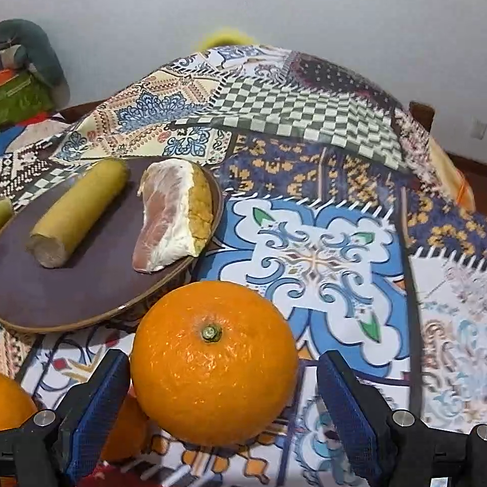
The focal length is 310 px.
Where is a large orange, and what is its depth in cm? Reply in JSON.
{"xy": [215, 357], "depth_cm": 9.6}
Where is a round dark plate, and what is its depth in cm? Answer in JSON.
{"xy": [30, 297], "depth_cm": 17.8}
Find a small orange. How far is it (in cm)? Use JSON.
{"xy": [128, 434], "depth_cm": 10.8}
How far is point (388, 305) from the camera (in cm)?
16.5
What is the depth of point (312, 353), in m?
0.143
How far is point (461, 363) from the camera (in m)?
0.137
